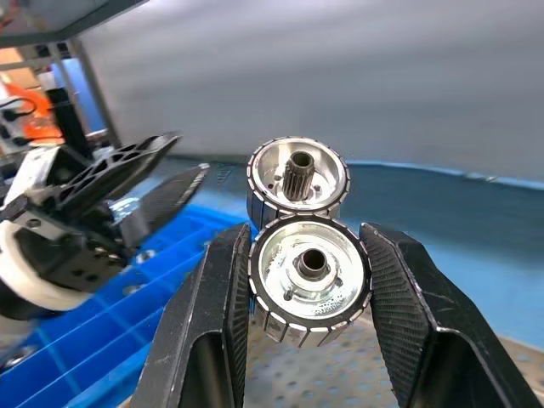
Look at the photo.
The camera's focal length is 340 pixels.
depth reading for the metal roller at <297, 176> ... 9.8cm.
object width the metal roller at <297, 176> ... 3.1cm.
